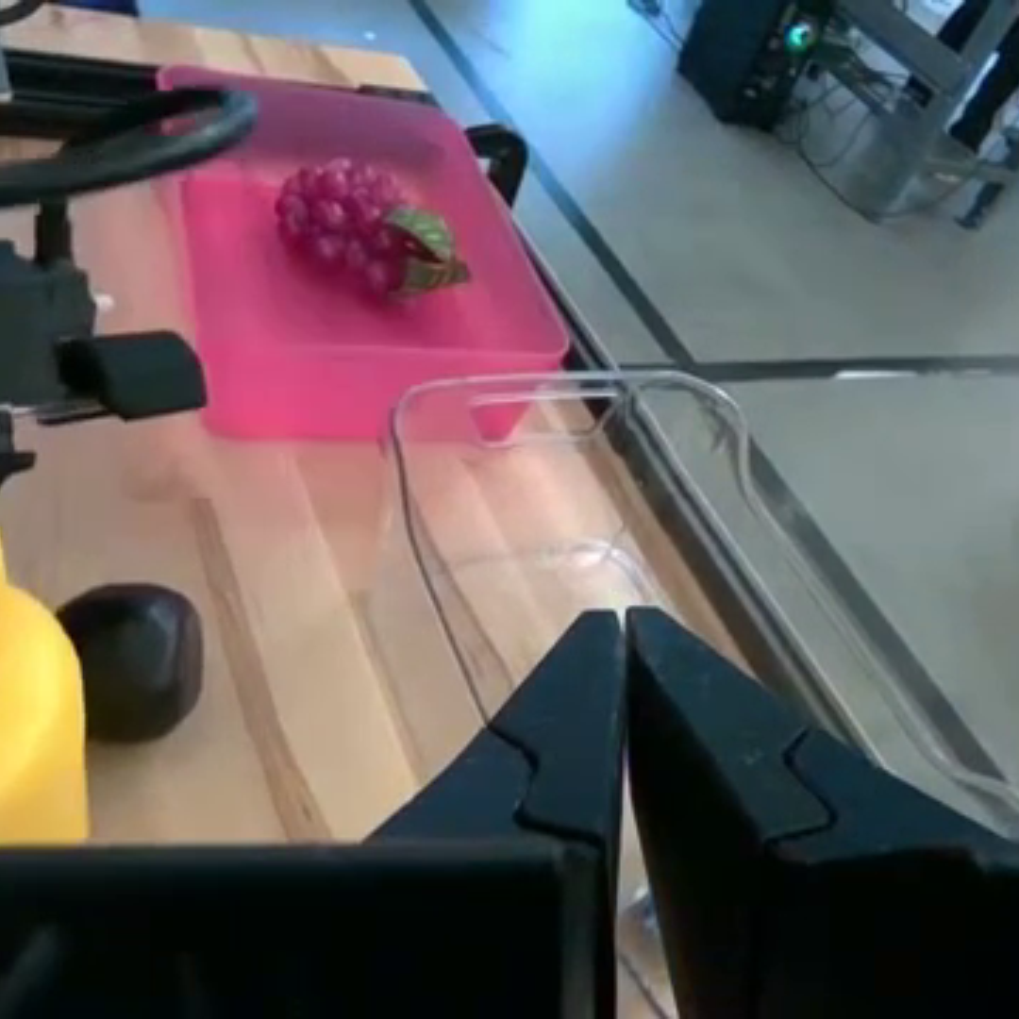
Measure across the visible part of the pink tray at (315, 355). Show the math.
Physical size ≈ 18.9 cm
Edge pixels: (183, 267), (507, 215)
Apparent size = sqrt((507 - 183)^2 + (267 - 215)^2) = 328 px
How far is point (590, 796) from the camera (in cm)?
6.4
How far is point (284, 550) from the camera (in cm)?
41.4
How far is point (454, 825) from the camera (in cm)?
6.1
